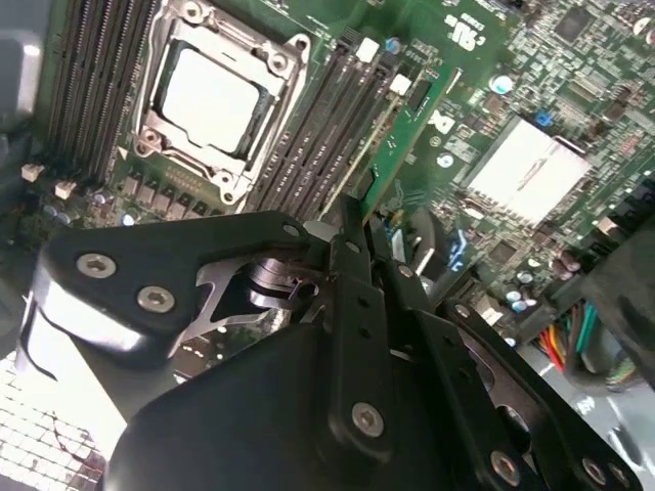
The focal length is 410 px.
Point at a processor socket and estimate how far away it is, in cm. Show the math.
Pixel: (221, 87)
Edges: (191, 171), (239, 22)
Size in the image = sqrt((239 - 191)^2 + (171 - 22)^2) = 157 px
True size: about 8.3 cm
Depth = focal length * true size / size in the image = 410 * 8.3 / 157 = 21.7 cm
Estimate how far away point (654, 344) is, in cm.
16.3
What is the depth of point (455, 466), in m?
0.068
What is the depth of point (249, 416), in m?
0.065
